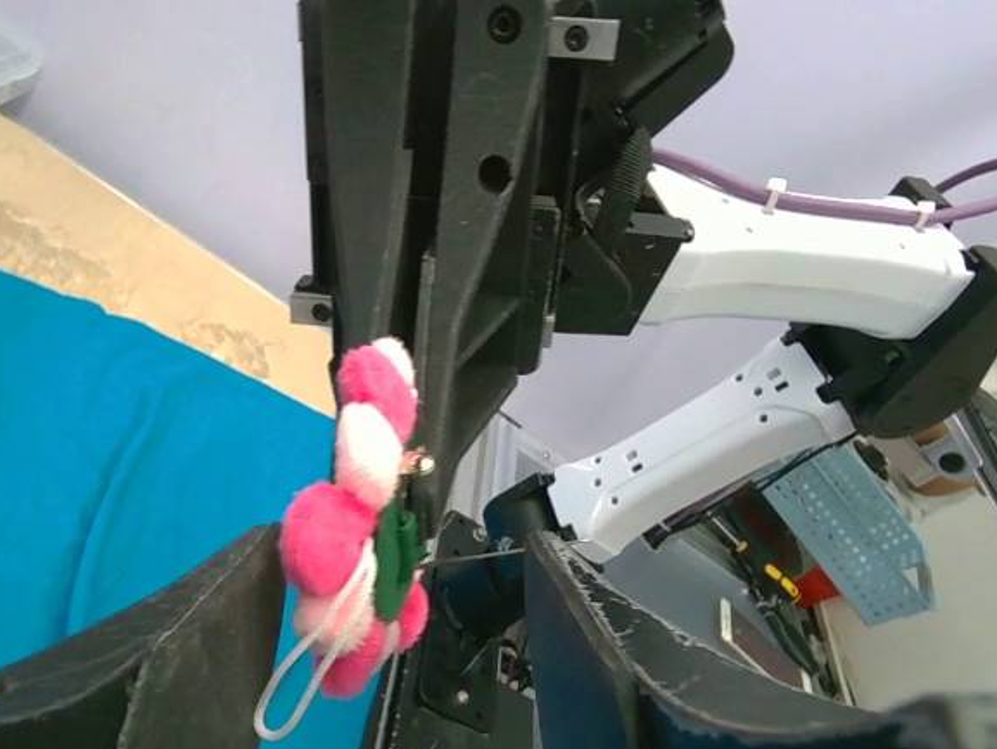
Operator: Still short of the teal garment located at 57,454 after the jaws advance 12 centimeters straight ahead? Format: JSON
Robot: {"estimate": true}
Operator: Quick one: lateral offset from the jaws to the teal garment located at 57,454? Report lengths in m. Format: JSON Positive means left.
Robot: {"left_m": 0.248}
